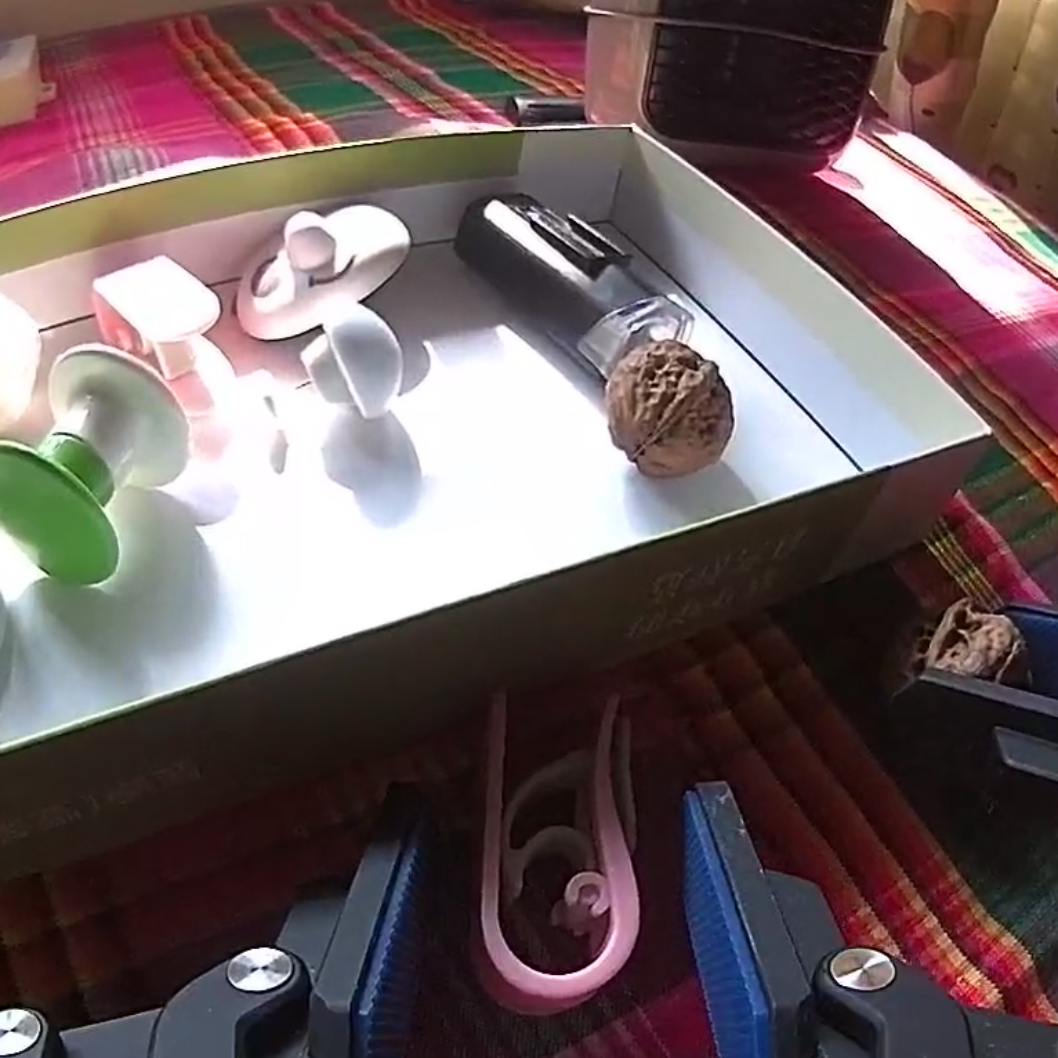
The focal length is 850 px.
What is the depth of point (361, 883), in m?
0.095
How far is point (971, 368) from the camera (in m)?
0.246
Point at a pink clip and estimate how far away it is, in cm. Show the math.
Location: (600, 908)
Edge pixels: (482, 853), (630, 853)
Apparent span = 630 - 482 = 148 px
True span ≈ 2.1 cm
Depth = focal length × true span / apparent span = 850 × 2.1 / 148 = 12.1 cm
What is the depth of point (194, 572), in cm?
14.9
